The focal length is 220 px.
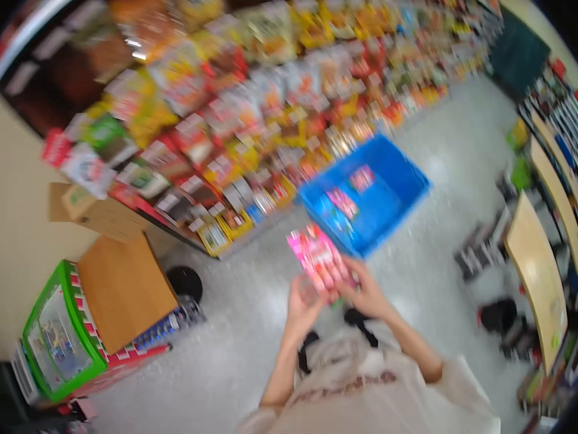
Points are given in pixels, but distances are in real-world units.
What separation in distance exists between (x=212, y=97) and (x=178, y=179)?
1.233 feet

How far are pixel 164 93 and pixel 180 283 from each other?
1.30m

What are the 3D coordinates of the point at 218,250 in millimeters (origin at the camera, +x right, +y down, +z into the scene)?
(-458, 212, 1375)

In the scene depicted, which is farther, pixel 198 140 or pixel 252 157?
pixel 252 157

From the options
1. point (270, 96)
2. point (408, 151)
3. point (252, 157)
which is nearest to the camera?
point (270, 96)

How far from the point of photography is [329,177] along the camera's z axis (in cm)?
111.4

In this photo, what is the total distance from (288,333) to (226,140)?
0.77 m

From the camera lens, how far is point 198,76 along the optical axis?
1.791 feet

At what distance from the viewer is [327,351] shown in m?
0.49

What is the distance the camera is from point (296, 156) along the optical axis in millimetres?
1245

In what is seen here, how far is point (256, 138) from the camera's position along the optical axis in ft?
3.33

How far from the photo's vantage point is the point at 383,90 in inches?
50.54

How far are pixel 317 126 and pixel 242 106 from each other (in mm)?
577

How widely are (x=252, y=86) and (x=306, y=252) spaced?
0.66 meters

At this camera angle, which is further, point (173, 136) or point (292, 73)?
point (292, 73)

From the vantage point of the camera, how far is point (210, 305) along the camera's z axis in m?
1.43

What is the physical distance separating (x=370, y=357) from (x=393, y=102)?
1.77 metres

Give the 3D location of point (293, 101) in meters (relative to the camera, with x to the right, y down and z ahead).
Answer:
(0.026, -0.539, 0.940)

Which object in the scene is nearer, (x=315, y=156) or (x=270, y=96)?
(x=270, y=96)

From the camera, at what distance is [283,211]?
1.50 m

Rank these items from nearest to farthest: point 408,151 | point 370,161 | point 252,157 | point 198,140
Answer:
point 198,140, point 252,157, point 370,161, point 408,151

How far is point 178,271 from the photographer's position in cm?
142.8

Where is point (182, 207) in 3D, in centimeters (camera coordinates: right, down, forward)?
(-52.0, -4.9, 99.5)
